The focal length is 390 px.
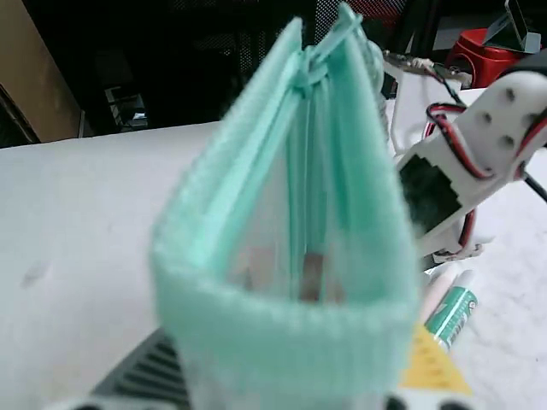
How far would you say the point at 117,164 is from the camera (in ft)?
1.38

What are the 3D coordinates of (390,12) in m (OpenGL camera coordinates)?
(0.173, 0.289, -0.577)

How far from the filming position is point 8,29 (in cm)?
99.0

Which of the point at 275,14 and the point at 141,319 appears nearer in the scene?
the point at 141,319

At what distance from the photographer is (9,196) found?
0.38 m

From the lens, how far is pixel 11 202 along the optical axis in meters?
0.38

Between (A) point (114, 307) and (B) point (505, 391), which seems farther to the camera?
(A) point (114, 307)

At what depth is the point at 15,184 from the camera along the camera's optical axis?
0.40 m

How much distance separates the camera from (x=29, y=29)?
114.1 centimetres

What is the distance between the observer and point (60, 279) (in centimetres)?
30.7

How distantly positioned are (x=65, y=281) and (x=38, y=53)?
44.66 inches

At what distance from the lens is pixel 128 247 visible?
1.090ft

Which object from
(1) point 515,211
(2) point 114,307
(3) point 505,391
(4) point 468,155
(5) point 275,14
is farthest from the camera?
(5) point 275,14

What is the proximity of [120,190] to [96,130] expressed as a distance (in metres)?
1.25

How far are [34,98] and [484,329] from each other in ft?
3.80

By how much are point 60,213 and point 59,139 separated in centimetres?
88.7

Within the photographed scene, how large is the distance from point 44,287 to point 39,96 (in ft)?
3.22

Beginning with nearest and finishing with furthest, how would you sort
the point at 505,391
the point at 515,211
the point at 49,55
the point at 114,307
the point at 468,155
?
the point at 468,155 → the point at 505,391 → the point at 114,307 → the point at 515,211 → the point at 49,55

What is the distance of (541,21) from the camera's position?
157.7cm

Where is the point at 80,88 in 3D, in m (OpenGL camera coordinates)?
(-0.713, 0.435, -1.429)

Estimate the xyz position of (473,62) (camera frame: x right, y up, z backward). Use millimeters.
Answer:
(826, 596, -1608)

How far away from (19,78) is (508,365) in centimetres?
116.2

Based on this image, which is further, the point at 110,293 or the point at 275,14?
the point at 275,14
